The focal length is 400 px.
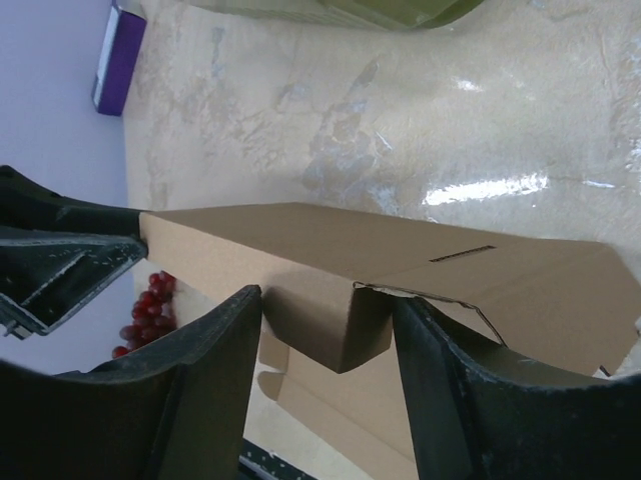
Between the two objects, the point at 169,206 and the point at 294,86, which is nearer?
the point at 294,86

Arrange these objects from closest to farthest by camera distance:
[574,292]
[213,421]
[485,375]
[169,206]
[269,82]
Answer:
1. [485,375]
2. [213,421]
3. [574,292]
4. [269,82]
5. [169,206]

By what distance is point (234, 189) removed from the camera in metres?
0.426

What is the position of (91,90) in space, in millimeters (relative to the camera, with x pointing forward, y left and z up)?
(691, 421, 277)

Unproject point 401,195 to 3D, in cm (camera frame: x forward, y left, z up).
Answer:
(26.8, -4.9, 3.4)

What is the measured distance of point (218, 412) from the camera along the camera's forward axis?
0.095 m

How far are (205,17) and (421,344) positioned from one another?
0.491 meters

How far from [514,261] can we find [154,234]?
7.94 inches

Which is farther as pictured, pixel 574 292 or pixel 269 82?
pixel 269 82

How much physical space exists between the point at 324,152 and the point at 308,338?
0.217 m

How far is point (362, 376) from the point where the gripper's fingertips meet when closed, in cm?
17.1

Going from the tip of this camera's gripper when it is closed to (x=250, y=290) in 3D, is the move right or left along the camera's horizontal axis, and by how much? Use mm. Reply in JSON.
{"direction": "left", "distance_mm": 26}

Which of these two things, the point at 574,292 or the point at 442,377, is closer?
the point at 442,377

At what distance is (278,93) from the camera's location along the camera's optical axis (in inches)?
14.24

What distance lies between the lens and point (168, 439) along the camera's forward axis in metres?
0.066

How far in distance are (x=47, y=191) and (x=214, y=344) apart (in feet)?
0.857

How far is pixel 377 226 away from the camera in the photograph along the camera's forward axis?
22.9cm

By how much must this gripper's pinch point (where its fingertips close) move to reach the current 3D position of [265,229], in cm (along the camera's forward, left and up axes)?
(5.4, 3.1, 2.6)

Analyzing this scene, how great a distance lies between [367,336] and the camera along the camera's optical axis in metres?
0.130

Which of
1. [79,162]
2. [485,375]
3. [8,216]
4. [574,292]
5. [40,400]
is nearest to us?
[40,400]

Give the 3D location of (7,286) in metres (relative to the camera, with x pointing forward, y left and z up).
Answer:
(0.237, 0.195, -0.025)

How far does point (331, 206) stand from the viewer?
31.9 cm

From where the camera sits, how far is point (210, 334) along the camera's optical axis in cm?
9.5

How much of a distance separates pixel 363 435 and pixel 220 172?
310mm

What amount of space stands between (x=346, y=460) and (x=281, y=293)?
239 millimetres

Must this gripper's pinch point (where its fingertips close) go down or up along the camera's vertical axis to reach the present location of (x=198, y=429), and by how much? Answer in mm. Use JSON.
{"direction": "down", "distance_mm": 20}

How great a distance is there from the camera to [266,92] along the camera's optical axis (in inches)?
14.82
